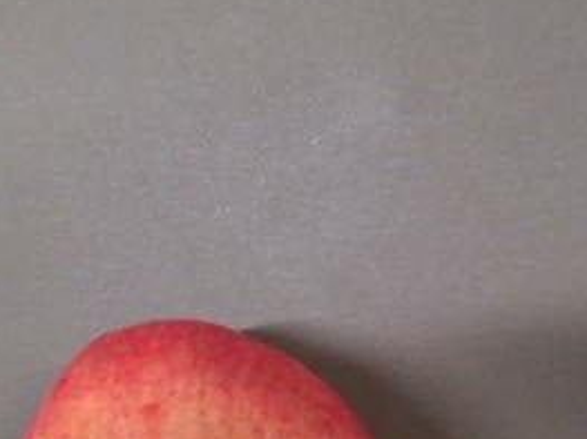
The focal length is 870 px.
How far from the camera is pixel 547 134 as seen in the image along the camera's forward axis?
0.625 feet

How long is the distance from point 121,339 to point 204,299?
0.038 metres

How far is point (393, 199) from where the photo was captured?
0.198 m

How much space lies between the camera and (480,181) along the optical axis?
194 mm

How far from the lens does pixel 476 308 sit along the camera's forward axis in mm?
192

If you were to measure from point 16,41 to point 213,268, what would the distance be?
0.079m

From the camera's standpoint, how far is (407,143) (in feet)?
0.650

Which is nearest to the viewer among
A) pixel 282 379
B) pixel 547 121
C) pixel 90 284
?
pixel 282 379

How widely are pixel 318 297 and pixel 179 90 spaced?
0.061 meters

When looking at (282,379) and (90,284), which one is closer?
(282,379)

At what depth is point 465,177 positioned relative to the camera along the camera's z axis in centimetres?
19.5

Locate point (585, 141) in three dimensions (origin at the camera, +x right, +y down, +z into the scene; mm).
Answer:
(63, -16, 188)

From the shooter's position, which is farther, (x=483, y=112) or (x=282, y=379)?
(x=483, y=112)

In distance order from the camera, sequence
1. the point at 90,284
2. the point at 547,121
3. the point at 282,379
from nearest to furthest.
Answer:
the point at 282,379
the point at 547,121
the point at 90,284

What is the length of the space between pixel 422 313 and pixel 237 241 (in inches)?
1.85

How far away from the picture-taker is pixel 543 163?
7.49 inches

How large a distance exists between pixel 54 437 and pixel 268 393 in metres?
0.042

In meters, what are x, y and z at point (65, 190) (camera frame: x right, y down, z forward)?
(-0.058, -0.007, 0.220)

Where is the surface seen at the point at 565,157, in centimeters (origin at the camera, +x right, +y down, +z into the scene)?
(5.9, -1.3, 18.9)

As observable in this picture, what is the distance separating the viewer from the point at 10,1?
0.226 m

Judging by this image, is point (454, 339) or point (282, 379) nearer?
point (282, 379)

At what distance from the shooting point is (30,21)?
0.224m

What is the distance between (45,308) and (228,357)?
7.4cm
